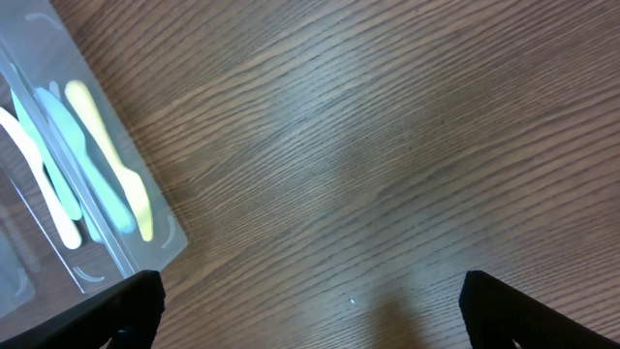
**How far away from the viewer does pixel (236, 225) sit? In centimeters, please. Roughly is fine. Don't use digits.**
Thirty-two centimetres.

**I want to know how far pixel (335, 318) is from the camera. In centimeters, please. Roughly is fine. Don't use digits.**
Thirty-two centimetres.

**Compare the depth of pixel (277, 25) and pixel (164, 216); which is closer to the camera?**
Pixel (277, 25).

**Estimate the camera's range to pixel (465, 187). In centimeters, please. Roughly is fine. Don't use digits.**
Twenty-eight centimetres.

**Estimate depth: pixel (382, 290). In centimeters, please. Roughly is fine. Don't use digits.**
Thirty-one centimetres.

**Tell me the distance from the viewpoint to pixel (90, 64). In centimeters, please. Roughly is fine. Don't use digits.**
Thirty-one centimetres.

